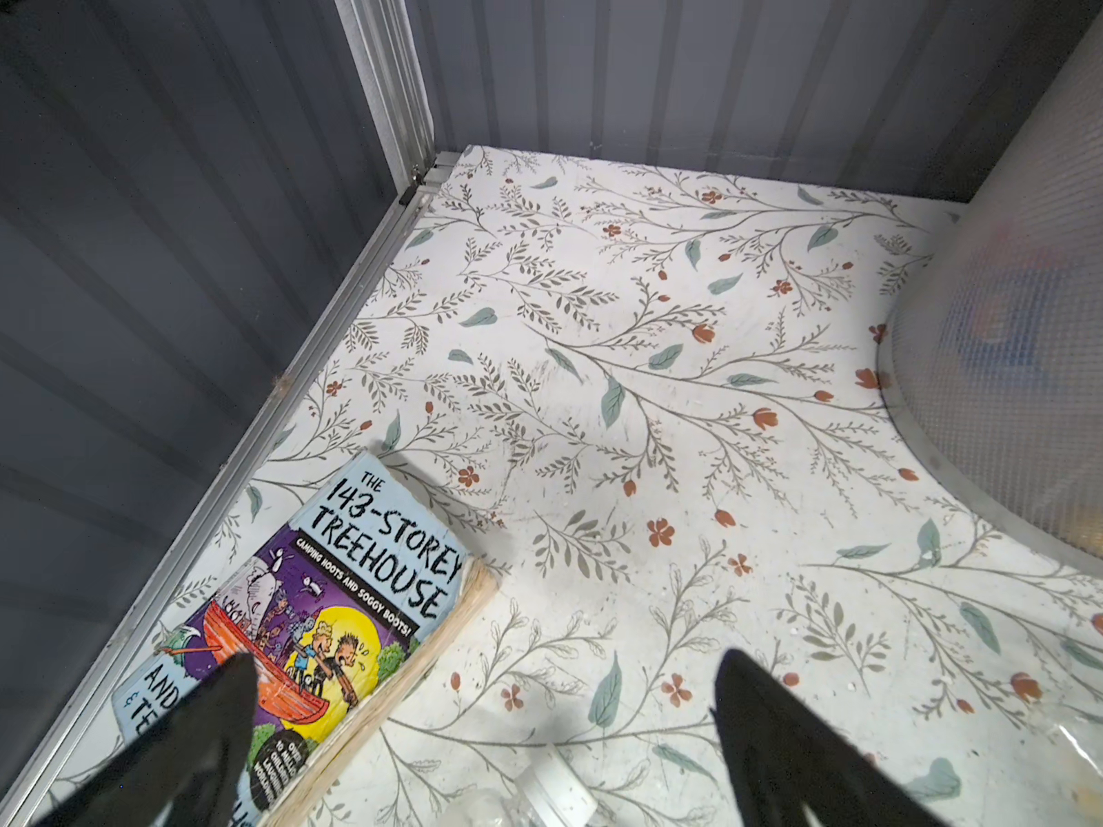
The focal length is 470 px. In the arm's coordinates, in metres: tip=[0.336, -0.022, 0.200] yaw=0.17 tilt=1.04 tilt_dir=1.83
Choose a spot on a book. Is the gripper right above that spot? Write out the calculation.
Book: pixel (336, 595)
Where the gripper would land: (531, 714)
Gap right in the image ≈ -0.108 m
Gap up in the image ≈ 0.056 m
Image right, in the arm's axes = (cos(yaw), sin(yaw)) = (cos(0.17), sin(0.17)) = (0.986, 0.169)
Image up, in the arm's axes = (-sin(yaw), cos(yaw)) = (-0.169, 0.986)
Move = gap right × image right + gap up × image up = -0.108 × (0.986, 0.169) + 0.056 × (-0.169, 0.986) = (-0.116, 0.037) m
New position = tip + move = (0.336, -0.022) + (-0.116, 0.037) = (0.220, 0.015) m
Distance to move = √((-0.116)² + 0.037²) = 0.122 m
Lined up (within 0.02 m)? 0.122 ≥ 0.02, so no
